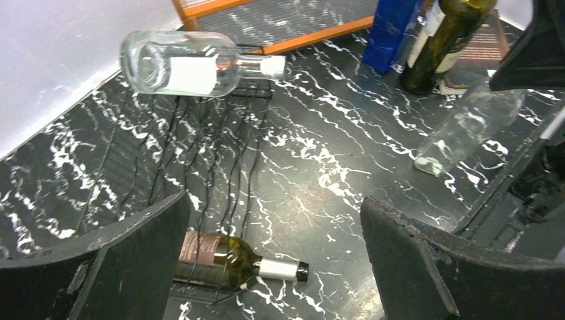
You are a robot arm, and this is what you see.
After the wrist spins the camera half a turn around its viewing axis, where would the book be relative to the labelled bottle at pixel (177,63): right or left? Left.
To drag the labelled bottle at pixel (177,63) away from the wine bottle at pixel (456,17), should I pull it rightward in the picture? No.
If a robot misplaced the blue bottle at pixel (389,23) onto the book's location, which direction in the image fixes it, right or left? Left.
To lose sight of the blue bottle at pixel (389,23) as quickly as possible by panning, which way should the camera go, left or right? Left.
